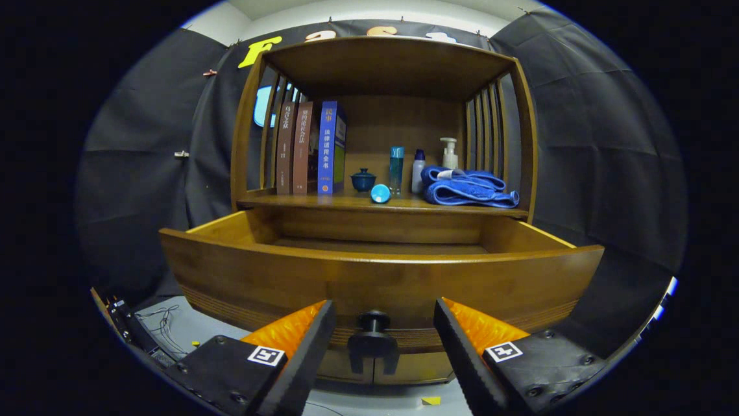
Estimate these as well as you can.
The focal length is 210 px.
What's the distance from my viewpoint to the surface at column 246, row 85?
~0.294 metres
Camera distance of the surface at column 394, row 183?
~0.573 metres
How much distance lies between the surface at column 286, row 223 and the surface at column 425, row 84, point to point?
~0.565 metres
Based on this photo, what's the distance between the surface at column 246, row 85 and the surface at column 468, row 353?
~0.508 metres
